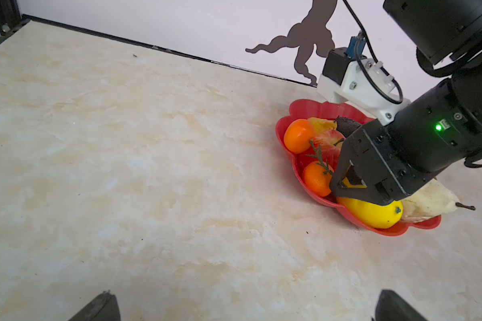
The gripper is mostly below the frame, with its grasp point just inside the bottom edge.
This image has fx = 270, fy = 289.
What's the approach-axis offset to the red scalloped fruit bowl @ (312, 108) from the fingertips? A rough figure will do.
The forward distance from the fingertips along the gripper's pointing direction to the red scalloped fruit bowl @ (312, 108) is 383 millimetres.

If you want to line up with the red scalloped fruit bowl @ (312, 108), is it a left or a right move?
To bring the tool in line with the red scalloped fruit bowl @ (312, 108), nudge it right.

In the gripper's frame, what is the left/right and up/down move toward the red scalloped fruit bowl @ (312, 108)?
The in-plane displacement from the gripper axis to the red scalloped fruit bowl @ (312, 108) amounts to 119 millimetres to the right and 51 millimetres down.

